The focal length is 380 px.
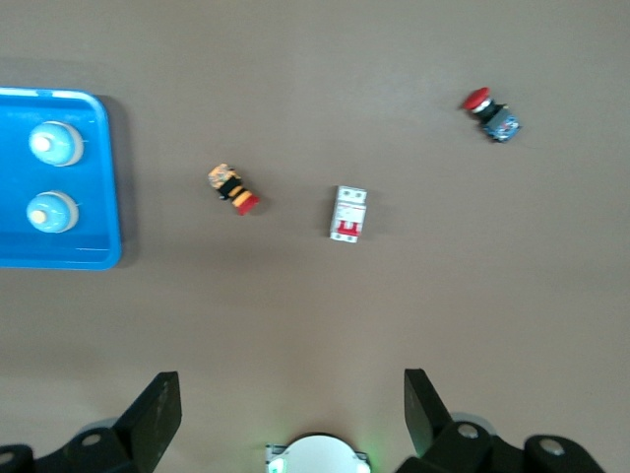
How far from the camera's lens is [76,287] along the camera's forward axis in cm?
63.0

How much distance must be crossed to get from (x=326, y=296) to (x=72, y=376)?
48.3cm

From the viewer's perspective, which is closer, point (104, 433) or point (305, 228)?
point (104, 433)

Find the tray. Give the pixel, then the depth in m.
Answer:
(94, 197), 0.585 m

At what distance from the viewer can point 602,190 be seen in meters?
0.58

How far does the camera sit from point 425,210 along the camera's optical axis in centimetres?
58.8

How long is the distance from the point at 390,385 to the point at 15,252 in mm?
658

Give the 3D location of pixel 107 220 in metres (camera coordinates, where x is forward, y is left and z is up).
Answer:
(0.566, 0.313, 0.027)

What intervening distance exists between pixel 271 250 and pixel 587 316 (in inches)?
21.21

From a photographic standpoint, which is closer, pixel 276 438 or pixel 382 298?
pixel 382 298

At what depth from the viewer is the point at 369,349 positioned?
65.5 centimetres

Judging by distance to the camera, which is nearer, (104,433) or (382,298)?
(104,433)

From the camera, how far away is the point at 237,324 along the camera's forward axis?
25.37 inches

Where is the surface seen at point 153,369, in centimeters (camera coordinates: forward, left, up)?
(67.1, 29.1, -23.2)

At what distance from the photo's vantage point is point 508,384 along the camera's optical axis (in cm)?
67.1

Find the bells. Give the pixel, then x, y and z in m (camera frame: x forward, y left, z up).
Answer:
(50, 211), at (0.553, 0.390, 0.039)

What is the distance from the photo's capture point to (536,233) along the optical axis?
0.59 meters

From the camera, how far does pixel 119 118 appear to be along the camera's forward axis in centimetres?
55.5

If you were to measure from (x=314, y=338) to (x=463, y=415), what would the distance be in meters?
0.31
